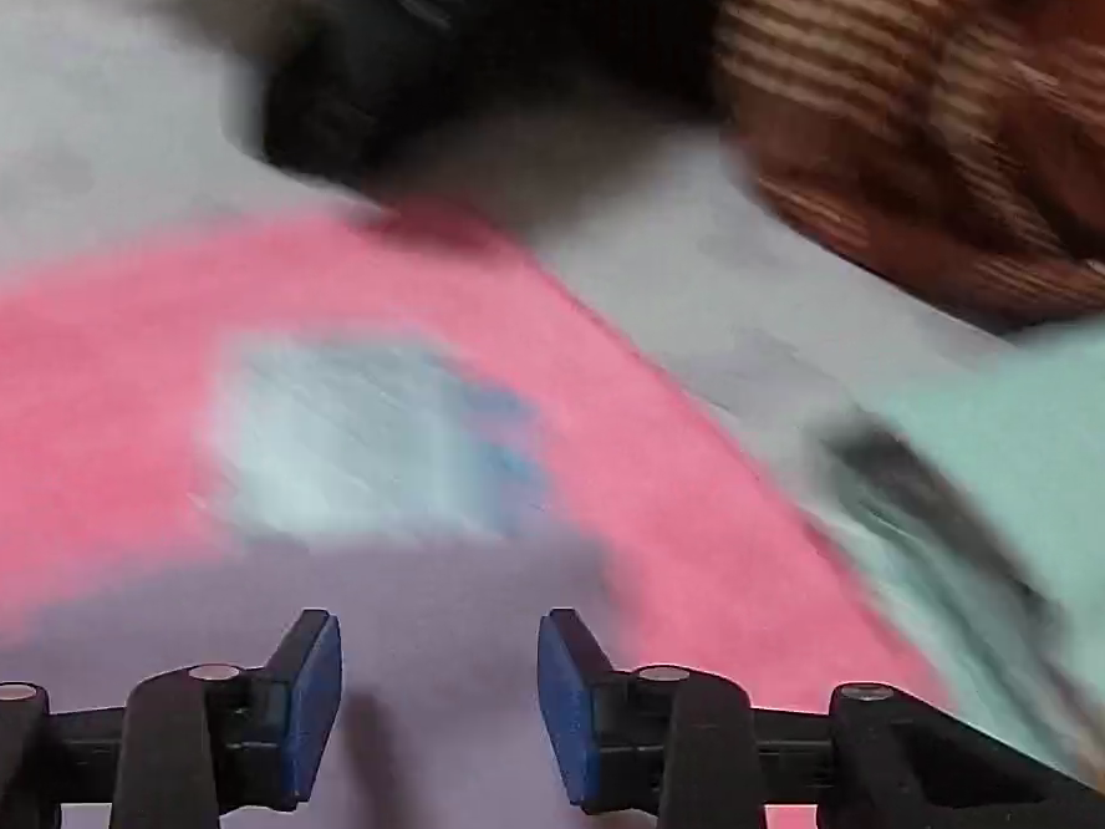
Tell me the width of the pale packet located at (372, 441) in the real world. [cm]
About 9.2 centimeters across.

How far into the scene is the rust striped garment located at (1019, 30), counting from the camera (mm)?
Somewhere near 332 millimeters.

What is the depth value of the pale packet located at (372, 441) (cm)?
Looks like 26.5 centimeters.

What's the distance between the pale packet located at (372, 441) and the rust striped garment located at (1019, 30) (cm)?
roughly 33.4 centimeters

